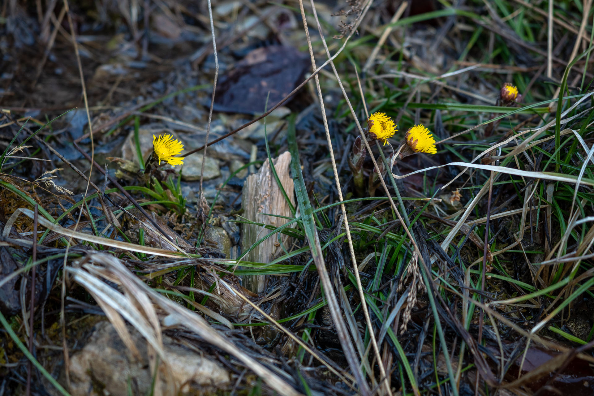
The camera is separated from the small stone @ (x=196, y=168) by 323 millimetres.
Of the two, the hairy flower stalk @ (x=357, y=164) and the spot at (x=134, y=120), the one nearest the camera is the hairy flower stalk @ (x=357, y=164).
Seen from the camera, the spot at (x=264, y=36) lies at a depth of 460 millimetres.
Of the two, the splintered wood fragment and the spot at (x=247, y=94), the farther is the spot at (x=247, y=94).
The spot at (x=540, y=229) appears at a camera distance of 262 millimetres.
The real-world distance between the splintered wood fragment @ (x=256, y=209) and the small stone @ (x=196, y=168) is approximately 70 millimetres.
